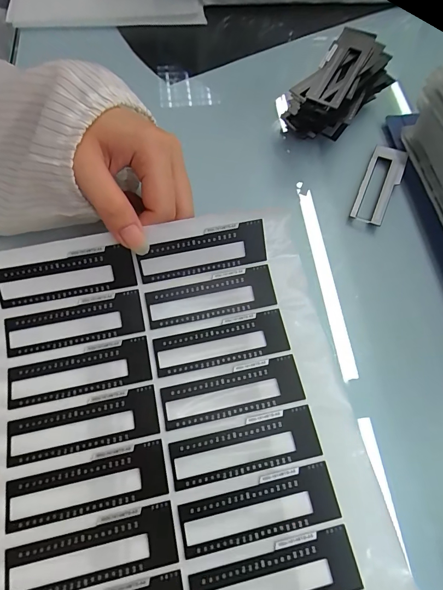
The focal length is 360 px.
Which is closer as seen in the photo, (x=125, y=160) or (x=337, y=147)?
(x=125, y=160)

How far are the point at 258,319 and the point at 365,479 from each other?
0.368 ft

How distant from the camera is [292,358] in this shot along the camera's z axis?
23.6 centimetres

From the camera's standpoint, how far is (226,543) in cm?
19.5

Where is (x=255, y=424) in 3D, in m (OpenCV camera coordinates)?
(0.020, 0.078, 0.219)

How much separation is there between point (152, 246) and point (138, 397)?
0.317 feet

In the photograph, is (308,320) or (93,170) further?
(308,320)

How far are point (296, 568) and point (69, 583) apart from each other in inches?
4.60

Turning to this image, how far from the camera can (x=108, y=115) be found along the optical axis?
217 mm

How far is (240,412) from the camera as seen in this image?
22.1cm

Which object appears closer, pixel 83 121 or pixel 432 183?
pixel 83 121

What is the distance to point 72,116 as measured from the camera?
0.21m

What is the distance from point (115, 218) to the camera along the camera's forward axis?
0.22 meters

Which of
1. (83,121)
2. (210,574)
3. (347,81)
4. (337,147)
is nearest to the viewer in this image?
(210,574)

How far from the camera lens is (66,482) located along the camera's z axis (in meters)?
0.20

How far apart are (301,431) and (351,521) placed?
0.172 ft

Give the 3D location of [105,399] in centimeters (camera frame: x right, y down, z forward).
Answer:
(-7.1, 6.4, 22.3)

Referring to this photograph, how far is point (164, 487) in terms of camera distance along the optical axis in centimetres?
20.4

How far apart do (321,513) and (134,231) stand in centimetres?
19.8

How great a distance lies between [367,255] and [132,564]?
10.12 inches

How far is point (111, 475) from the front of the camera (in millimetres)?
205

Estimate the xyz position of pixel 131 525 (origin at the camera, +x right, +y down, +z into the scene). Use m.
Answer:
(-0.049, 0.125, 0.196)

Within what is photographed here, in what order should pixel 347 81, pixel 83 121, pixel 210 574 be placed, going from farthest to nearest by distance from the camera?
pixel 347 81 > pixel 83 121 > pixel 210 574
